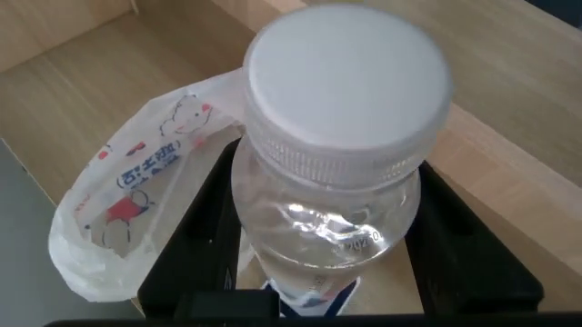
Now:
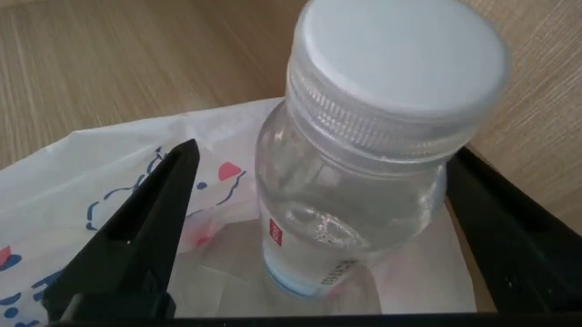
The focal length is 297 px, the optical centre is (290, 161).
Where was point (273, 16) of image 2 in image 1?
[203, 29]
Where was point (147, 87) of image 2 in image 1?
[148, 82]
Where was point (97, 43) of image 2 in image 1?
[109, 63]
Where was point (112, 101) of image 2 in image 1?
[132, 92]
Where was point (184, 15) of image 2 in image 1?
[151, 38]
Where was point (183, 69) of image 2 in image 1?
[163, 69]
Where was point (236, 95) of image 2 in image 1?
[196, 77]
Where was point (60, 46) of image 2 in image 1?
[89, 69]
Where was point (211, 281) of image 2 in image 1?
[208, 155]
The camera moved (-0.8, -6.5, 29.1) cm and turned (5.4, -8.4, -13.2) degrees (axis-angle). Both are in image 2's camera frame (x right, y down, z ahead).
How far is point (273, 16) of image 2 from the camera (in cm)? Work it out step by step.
Match in image 1: (203, 29)
Lens distortion: small
Without the rotation = (203, 29) rotated by (-5.4, 8.4, 13.2) degrees = (278, 53)
Shift in y = 53 - 16 = 37 px
Pixels from centre = 53 - 161 = -108 px
Depth = (focal length * move down - pixels from centre * move ahead) / shift = (297 * (-6.5) - (-108) * 29.1) / 37 = (-1930.5 - (-3142.8)) / 37 = 1212.3 / 37 = 32.8 cm
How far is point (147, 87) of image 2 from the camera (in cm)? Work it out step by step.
Match in image 1: (148, 82)
Lens distortion: small
Without the rotation = (148, 82) rotated by (-5.4, 8.4, 13.2) degrees = (217, 91)
Shift in x = 217 - 147 = 70 px
Pixels from centre = 217 - 290 = -73 px
Depth = (focal length * move right - pixels from centre * move ahead) / shift = (297 * (-0.8) - (-73) * 29.1) / 70 = (-237.6 - (-2124.3)) / 70 = 1886.7 / 70 = 27.0 cm
